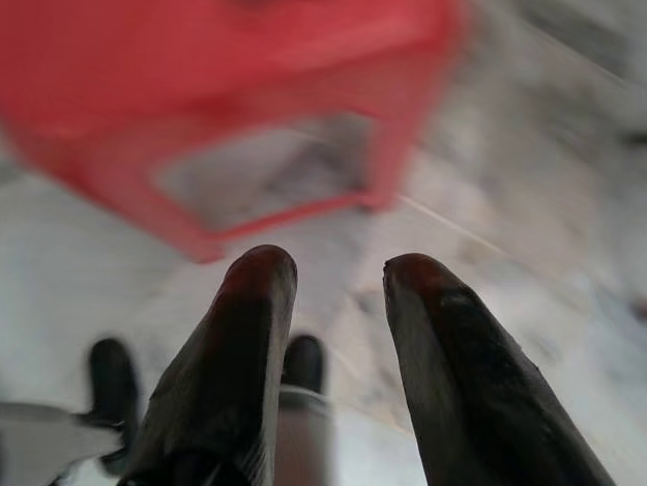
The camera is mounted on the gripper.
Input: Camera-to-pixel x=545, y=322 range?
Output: 583 millimetres
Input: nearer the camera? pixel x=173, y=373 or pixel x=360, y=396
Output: pixel x=173, y=373
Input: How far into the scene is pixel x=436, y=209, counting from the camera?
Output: 592 millimetres
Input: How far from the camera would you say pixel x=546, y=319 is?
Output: 583 millimetres
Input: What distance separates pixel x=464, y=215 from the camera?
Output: 595 millimetres
